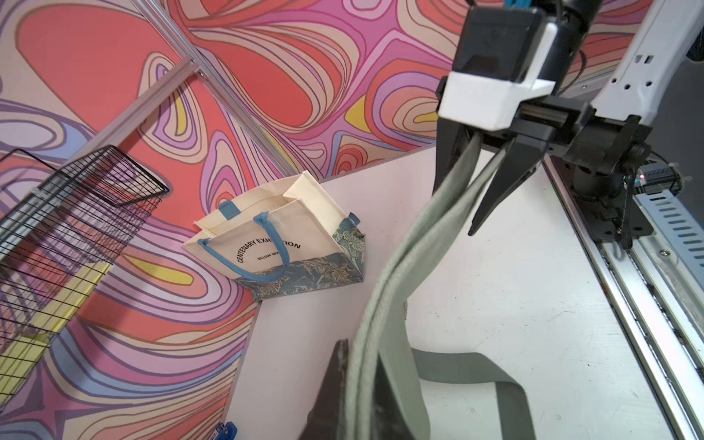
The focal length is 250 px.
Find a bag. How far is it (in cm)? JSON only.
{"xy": [279, 239], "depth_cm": 47.6}
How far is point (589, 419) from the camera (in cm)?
30.4
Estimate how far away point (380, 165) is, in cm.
76.3
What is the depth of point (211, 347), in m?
0.578
